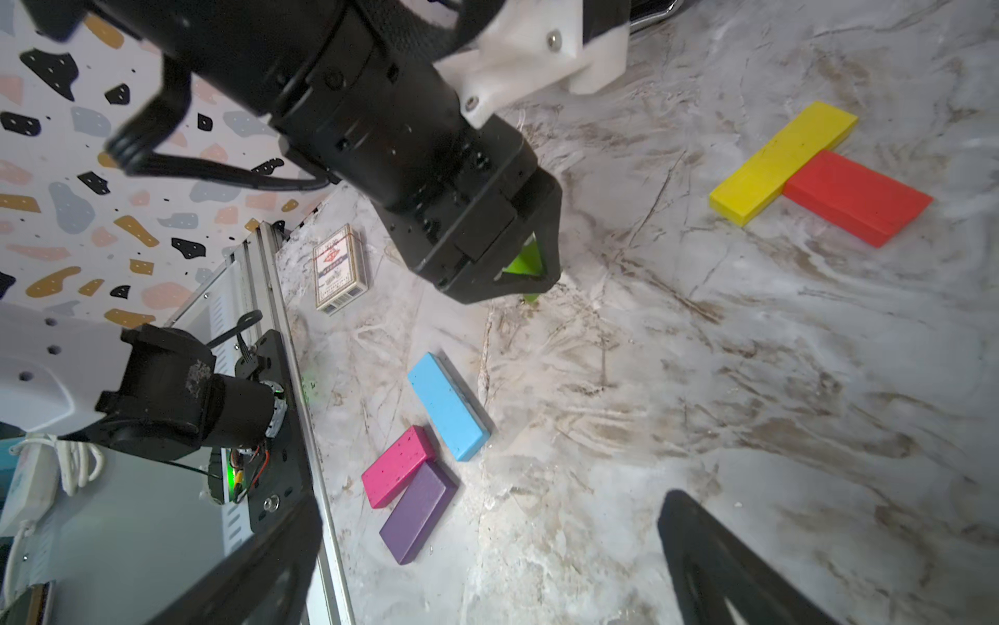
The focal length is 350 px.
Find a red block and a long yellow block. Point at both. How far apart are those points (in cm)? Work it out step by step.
Red block: pixel (848, 194), depth ≈ 21.0 cm
Long yellow block: pixel (817, 131), depth ≈ 23.0 cm
Difference in the image plane ≈ 4.5 cm
Depth difference = 23.0 - 21.0 = 2.0 cm
Distance = sqrt(difference in the image plane^2 + depth difference^2) = sqrt(4.5^2 + 2.0^2) = 4.9 cm
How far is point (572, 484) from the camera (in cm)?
23.1
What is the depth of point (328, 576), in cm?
28.6
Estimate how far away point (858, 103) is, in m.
0.239
